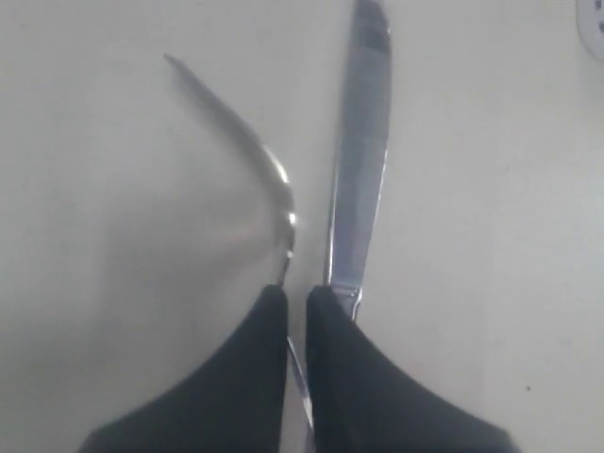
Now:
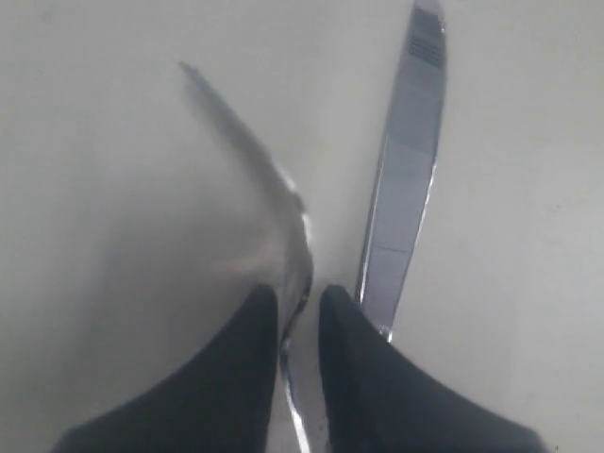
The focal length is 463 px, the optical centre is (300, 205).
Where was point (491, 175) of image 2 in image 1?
[433, 152]
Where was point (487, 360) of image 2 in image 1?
[445, 318]
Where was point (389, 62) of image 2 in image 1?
[332, 59]
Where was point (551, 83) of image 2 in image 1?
[481, 67]
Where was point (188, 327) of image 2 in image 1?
[168, 305]
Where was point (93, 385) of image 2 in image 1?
[87, 361]
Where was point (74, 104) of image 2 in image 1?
[51, 114]
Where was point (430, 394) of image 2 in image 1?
on the gripper
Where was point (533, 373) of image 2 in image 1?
[489, 327]
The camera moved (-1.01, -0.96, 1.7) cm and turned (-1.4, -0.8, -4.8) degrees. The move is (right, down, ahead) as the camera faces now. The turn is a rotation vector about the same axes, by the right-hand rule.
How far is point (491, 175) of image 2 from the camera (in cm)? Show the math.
Match in image 1: (433, 152)
Lens distortion: small
Corrected for the turn = (433, 152) rotated by (1.4, 0.8, 4.8) degrees = (445, 152)
Parallax in x = 445 − 491 = -46 px
Pixels from centre = 445 − 300 = 145 px
Depth = (focal length × move right − pixels from centre × move ahead) ÷ parallax = (463 × (-1.01) − 145 × 1.7) ÷ (-46) = (-467.63 − 246.5) ÷ (-46) = -714.13 ÷ (-46) = 15.5 cm
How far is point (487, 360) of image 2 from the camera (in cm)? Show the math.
Match in image 1: (445, 318)
Lens distortion: small
Corrected for the turn = (445, 318) rotated by (1.4, 0.8, 4.8) degrees = (442, 319)
Parallax in x = 442 − 487 = -45 px
Pixels from centre = 442 − 300 = 142 px
Depth = (focal length × move right − pixels from centre × move ahead) ÷ parallax = (463 × (-1.01) − 142 × 1.7) ÷ (-45) = (-467.63 − 241.4) ÷ (-45) = -709.03 ÷ (-45) = 15.8 cm
